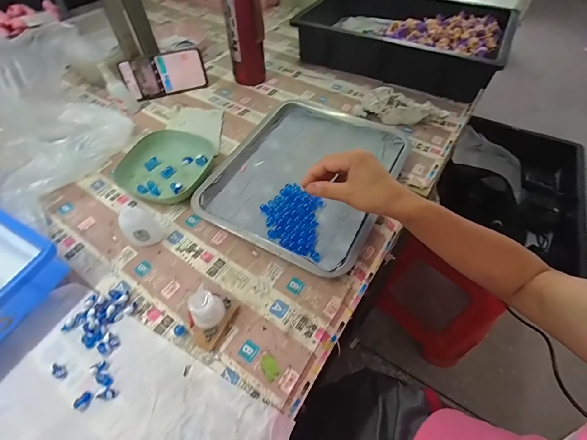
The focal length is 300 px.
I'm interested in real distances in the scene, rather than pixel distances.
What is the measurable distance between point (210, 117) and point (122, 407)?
1.592 ft

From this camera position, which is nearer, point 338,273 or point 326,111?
point 338,273

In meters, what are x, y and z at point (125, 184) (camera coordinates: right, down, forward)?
(-0.273, -0.057, 0.487)

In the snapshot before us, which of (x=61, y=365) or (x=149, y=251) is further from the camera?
(x=149, y=251)

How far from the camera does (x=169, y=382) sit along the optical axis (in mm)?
333

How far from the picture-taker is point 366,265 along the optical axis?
0.412m

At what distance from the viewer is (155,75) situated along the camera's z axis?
2.025ft

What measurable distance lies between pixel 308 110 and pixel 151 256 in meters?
0.382

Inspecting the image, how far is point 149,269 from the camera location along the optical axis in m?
0.415

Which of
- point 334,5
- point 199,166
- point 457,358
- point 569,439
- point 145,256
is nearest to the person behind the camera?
point 569,439

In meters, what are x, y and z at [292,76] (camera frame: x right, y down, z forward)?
(-0.002, -0.337, 0.702)

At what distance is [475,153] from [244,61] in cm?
69.7

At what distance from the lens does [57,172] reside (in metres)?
0.483

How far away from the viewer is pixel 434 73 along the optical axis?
60.6 centimetres

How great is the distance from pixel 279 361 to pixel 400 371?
31.47 inches

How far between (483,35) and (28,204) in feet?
3.129

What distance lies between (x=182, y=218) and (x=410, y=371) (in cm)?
89.6

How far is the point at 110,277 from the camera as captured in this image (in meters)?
0.410

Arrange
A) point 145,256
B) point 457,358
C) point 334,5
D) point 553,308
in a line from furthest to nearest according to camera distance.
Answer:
1. point 457,358
2. point 334,5
3. point 145,256
4. point 553,308

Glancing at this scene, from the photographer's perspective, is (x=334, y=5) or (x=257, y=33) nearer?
(x=257, y=33)

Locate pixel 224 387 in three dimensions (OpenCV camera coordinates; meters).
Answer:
(-0.075, 0.183, 0.326)

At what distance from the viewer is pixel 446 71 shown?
0.590 metres

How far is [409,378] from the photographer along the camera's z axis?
0.962m
